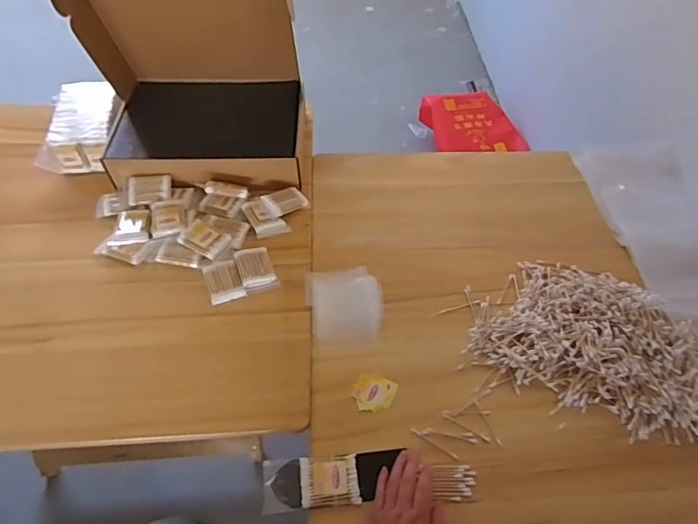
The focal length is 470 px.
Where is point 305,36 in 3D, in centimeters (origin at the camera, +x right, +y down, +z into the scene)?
(-18.5, -97.8, 206.5)

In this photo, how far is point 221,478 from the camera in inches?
42.13

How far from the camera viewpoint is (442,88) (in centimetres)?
189.5

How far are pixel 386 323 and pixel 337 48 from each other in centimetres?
161.2

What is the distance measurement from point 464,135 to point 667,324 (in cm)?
105.6

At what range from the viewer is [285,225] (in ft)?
2.856

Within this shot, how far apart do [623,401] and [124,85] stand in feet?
3.392

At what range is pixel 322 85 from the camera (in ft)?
6.000

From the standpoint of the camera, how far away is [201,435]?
26.41 inches

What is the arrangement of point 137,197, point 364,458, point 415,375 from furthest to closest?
1. point 137,197
2. point 415,375
3. point 364,458

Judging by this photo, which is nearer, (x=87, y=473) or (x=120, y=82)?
(x=120, y=82)

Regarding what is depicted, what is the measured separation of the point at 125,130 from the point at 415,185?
0.579 metres

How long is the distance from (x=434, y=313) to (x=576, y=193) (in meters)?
0.384

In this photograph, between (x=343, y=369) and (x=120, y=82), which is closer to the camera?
(x=343, y=369)

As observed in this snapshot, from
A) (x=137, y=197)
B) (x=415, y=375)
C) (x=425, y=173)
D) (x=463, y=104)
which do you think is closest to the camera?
(x=415, y=375)

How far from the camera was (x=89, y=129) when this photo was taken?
2.998 ft

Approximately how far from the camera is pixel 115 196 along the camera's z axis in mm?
903

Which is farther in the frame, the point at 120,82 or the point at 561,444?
the point at 120,82

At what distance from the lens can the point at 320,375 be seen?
70.4 centimetres

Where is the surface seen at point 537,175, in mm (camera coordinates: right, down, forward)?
(387, -177, 948)

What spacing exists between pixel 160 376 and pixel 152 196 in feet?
1.104

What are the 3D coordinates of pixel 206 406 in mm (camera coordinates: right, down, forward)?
(-205, 209, 694)

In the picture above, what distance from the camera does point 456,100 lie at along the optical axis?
1672 mm
